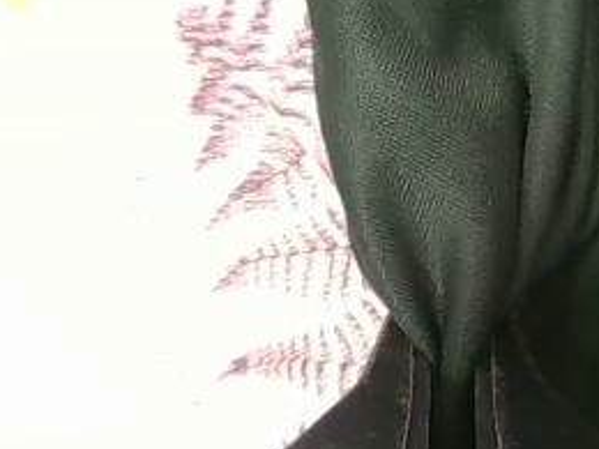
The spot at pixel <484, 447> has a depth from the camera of 8.8 centimeters.
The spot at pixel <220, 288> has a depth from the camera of 20.1 centimeters.
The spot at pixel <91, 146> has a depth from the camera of 23.4 centimeters.
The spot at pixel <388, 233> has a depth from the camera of 12.7 centimeters.
